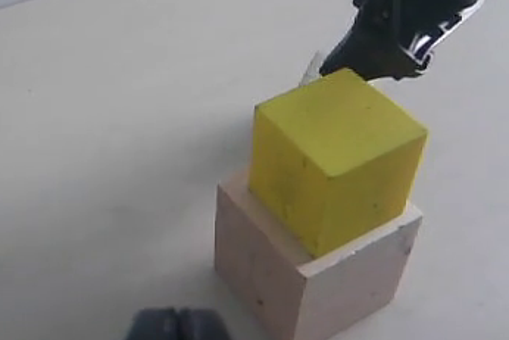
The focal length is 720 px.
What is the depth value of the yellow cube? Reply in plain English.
Depth: 33.2 centimeters.
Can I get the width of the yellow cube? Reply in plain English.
I'd say 8.8 centimeters.
